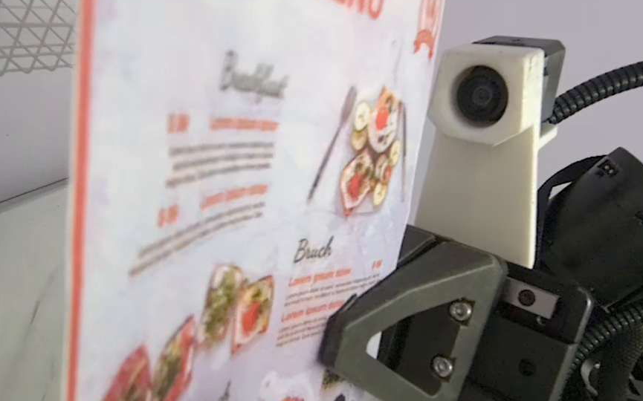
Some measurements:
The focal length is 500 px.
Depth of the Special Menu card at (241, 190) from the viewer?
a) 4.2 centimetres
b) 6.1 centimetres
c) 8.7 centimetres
c) 8.7 centimetres
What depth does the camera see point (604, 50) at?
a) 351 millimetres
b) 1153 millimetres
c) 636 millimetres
c) 636 millimetres
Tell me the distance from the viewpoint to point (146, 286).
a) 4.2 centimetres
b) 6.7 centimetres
b) 6.7 centimetres
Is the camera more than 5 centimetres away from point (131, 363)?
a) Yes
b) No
a) Yes
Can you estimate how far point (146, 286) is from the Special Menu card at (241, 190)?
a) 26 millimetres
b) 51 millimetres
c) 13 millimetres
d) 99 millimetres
a) 26 millimetres
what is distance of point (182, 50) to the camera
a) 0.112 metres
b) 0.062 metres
b) 0.062 metres
